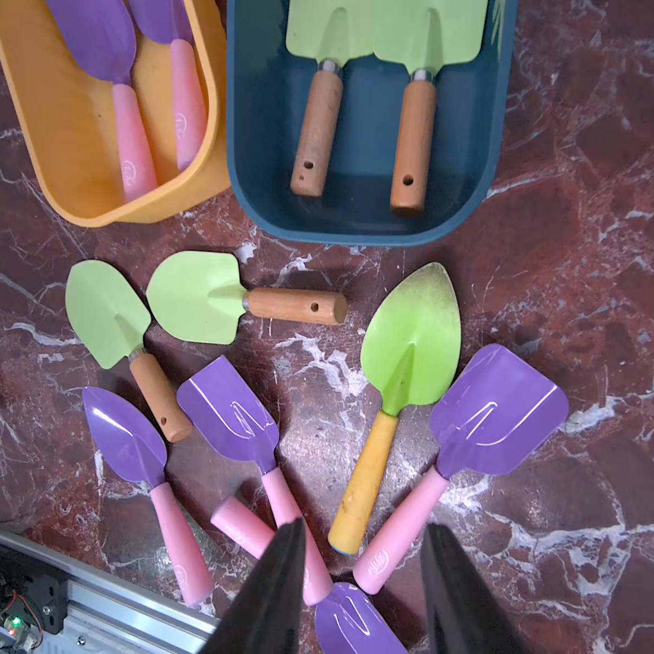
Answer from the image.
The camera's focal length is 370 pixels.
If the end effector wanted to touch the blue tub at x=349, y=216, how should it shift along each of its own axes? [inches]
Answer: left: 0.5 inches; up: 1.3 inches; forward: 8.9 inches
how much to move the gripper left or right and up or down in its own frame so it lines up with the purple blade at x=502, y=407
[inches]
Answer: right: 3.8 inches; down: 2.8 inches
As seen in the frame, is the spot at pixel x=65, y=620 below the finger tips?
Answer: yes
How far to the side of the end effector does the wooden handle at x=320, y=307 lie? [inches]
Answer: left: 1.2 inches
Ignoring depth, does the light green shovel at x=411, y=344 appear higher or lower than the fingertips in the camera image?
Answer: higher
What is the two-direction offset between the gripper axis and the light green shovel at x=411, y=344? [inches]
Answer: right: 1.4 inches; down: 1.9 inches
